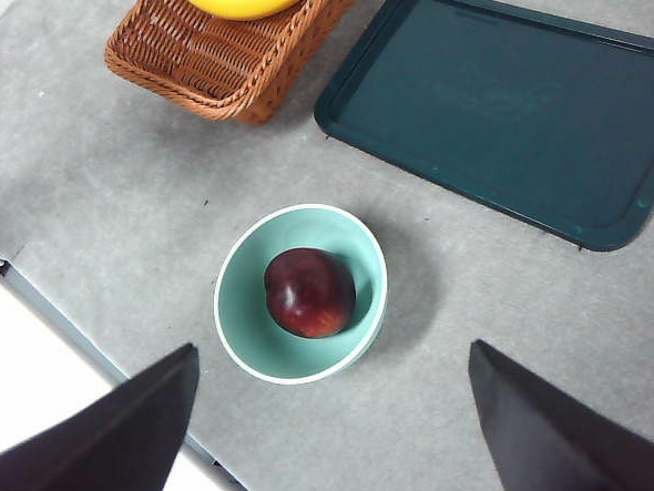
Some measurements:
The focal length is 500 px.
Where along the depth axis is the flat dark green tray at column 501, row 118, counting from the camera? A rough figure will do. The flat dark green tray at column 501, row 118 sits about 375 millimetres away.
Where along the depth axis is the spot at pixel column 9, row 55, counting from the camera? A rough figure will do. The spot at pixel column 9, row 55 sits about 630 millimetres away.
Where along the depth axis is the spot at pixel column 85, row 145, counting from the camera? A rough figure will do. The spot at pixel column 85, row 145 sits about 522 millimetres away.
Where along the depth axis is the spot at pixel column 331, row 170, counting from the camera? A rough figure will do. The spot at pixel column 331, row 170 sits about 413 millimetres away.
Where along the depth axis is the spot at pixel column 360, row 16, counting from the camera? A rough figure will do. The spot at pixel column 360, row 16 sits about 462 millimetres away.
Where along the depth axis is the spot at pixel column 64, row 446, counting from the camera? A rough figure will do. The spot at pixel column 64, row 446 sits about 79 millimetres away.
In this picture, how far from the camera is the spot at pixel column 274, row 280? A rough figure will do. Looks like 326 millimetres.
